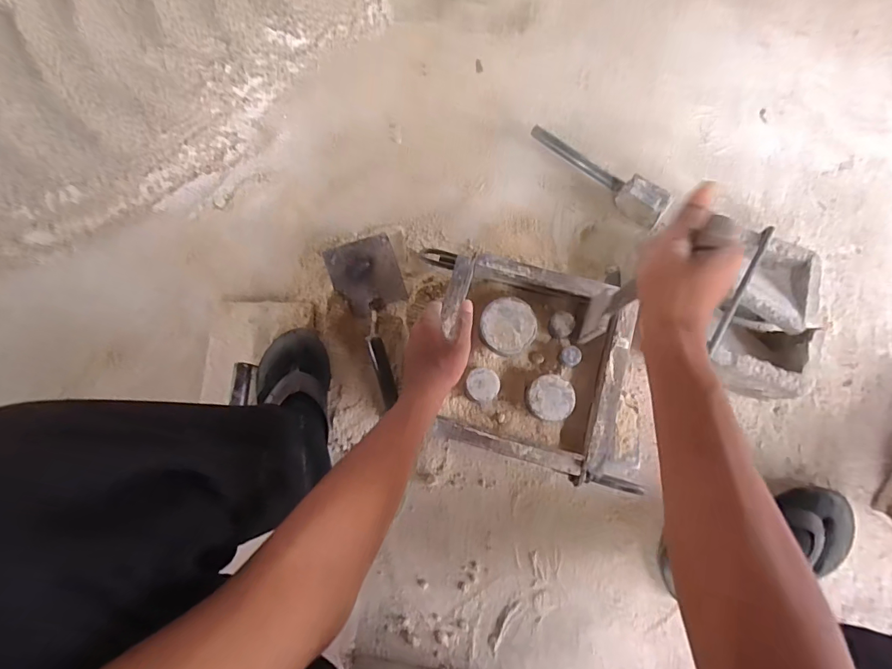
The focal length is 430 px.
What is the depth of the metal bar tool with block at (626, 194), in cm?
72.7
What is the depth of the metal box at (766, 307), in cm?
64.1
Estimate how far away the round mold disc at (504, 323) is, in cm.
57.5
